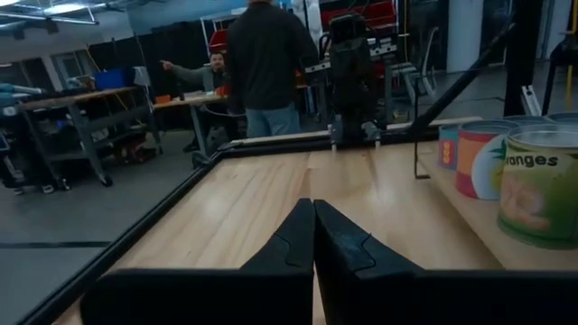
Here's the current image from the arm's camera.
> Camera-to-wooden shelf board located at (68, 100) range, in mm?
Its depth is about 3400 mm.
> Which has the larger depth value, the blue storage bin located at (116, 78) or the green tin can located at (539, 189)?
The blue storage bin lies farther out.
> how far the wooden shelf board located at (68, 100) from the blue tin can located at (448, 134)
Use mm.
It's about 4174 mm.
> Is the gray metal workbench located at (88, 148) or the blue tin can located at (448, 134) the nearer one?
The blue tin can is nearer the lens.
